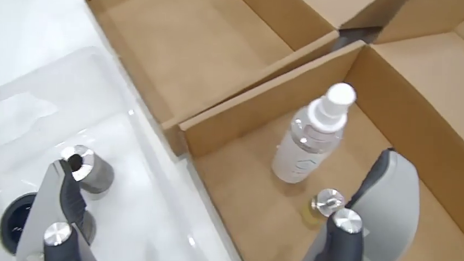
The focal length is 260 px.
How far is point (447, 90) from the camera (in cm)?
24.5
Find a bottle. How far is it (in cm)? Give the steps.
Location: (314, 134)
Opposite edges: (292, 120), (338, 144)
Span in the image = √((338 - 292)² + (144 - 120)²) = 52 px
True span ≈ 3.8 cm
Distance from the camera = focal length × true span / span in the image = 260 × 3.8 / 52 = 19.0 cm
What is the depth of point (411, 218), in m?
0.078
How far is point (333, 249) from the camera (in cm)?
7.6
